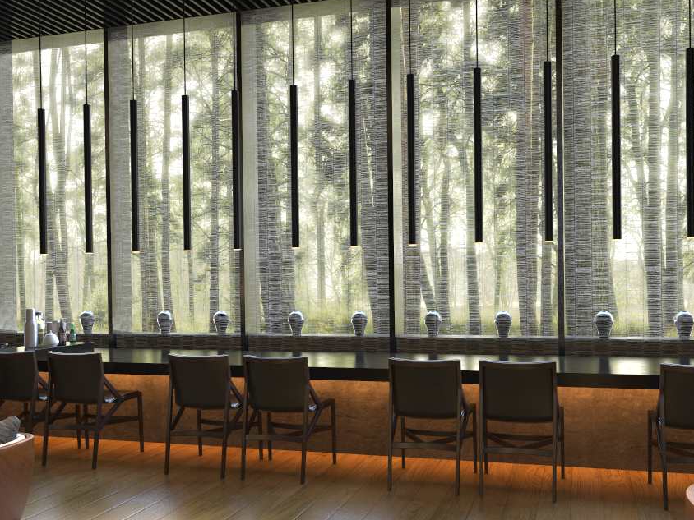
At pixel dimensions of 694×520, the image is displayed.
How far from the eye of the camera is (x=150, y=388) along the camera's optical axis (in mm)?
6021

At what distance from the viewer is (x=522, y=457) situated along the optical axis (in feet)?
16.7

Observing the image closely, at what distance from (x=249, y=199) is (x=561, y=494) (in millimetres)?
4200

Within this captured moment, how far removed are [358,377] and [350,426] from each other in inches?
22.4

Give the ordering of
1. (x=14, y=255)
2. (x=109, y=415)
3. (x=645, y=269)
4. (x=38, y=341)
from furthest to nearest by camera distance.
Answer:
1. (x=14, y=255)
2. (x=38, y=341)
3. (x=645, y=269)
4. (x=109, y=415)

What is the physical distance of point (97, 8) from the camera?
720cm

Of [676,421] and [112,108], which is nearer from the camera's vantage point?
[676,421]

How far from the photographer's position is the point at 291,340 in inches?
276

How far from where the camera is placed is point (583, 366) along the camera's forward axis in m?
4.99

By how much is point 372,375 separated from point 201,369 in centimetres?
118

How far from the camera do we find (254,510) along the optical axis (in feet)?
13.7

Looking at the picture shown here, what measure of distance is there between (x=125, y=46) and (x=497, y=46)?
44.1ft

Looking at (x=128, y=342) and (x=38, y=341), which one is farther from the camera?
(x=128, y=342)

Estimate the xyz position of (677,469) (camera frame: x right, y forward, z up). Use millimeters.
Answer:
(2214, 4772, -1406)

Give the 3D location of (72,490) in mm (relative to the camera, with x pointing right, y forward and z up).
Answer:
(-1756, 4661, -1476)

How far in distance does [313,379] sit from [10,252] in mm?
4540

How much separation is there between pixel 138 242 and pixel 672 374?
4208mm

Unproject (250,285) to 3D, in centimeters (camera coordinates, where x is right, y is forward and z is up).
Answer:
(-95, 722, -25)

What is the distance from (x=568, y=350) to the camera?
6219 mm

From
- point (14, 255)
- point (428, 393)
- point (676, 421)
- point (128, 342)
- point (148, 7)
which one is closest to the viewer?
point (676, 421)

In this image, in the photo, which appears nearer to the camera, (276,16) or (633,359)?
(633,359)

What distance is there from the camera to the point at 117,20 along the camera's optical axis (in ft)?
24.6

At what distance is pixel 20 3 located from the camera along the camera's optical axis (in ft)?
22.8
